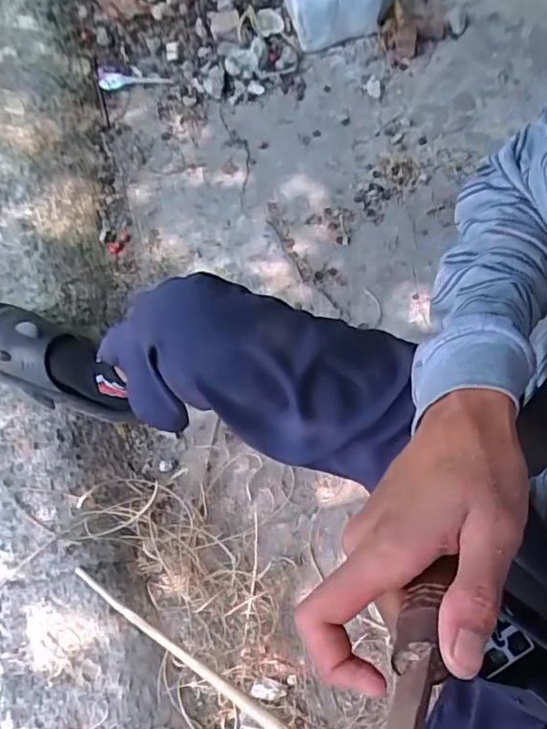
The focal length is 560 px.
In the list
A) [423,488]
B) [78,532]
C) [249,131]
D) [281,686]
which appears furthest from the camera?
[249,131]

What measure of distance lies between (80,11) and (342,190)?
0.711m

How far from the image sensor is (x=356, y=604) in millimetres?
218

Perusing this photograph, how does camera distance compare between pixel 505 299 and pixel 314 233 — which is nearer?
pixel 505 299

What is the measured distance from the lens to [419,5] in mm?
1340

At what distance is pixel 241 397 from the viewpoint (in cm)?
54.4

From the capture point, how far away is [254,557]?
0.909 m

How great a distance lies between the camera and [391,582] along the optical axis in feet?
0.716

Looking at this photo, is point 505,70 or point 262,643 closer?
point 262,643

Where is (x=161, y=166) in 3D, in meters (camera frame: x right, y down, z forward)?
(-0.214, -0.379, 1.308)

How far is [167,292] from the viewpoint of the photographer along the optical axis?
0.552 m

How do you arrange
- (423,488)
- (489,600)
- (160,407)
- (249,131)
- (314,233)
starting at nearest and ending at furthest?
(489,600) < (423,488) < (160,407) < (314,233) < (249,131)

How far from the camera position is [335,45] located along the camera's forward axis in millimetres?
1348

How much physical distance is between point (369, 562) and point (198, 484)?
0.779 m

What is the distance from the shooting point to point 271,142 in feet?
4.194

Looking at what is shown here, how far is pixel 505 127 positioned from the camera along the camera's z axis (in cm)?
122.6

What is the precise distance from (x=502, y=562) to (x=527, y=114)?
1.269 meters

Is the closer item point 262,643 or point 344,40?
point 262,643

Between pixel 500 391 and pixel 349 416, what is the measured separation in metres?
0.268

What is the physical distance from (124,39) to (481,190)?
49.01 inches

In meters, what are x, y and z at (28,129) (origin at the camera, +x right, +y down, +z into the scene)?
(-0.452, -0.420, 1.278)

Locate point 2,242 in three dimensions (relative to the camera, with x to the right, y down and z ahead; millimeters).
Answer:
(-473, -194, 1156)

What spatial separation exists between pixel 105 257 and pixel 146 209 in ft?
0.450
